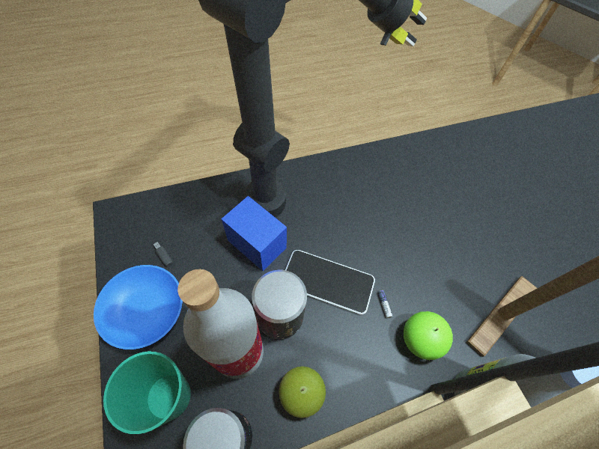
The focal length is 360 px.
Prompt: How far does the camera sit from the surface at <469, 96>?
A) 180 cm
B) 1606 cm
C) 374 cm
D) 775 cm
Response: A) 180 cm

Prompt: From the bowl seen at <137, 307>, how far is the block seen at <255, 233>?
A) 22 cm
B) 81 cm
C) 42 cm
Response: A) 22 cm

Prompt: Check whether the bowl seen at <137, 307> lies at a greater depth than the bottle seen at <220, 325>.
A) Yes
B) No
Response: A) Yes

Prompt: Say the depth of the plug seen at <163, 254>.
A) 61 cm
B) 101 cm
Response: A) 61 cm

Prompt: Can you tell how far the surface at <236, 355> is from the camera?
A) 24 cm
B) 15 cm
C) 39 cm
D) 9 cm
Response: C) 39 cm

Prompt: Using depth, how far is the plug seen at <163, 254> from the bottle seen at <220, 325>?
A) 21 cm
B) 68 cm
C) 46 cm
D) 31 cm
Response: D) 31 cm

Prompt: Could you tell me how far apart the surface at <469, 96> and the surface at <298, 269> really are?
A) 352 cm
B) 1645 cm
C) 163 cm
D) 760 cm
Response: C) 163 cm

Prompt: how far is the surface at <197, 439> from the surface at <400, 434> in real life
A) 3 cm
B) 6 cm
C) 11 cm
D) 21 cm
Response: D) 21 cm

